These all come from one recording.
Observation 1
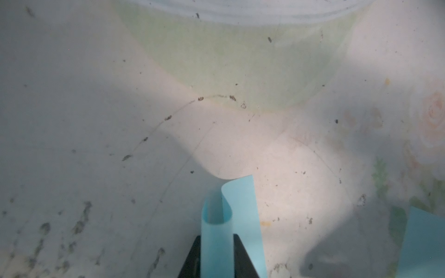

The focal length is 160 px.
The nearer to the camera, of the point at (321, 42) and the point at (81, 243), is the point at (81, 243).
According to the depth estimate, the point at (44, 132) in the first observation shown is 7.6cm from the camera.
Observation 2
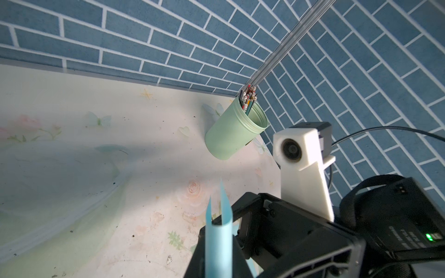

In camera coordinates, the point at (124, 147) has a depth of 31.9cm.
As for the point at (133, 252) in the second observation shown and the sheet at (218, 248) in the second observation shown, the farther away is the point at (133, 252) in the second observation shown.
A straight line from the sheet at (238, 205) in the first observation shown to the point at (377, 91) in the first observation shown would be 16.4cm long.
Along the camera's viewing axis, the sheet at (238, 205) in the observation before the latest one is 10.4cm out.
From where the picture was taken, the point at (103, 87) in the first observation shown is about 8.2cm away.
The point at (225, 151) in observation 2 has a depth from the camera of 43.8cm.
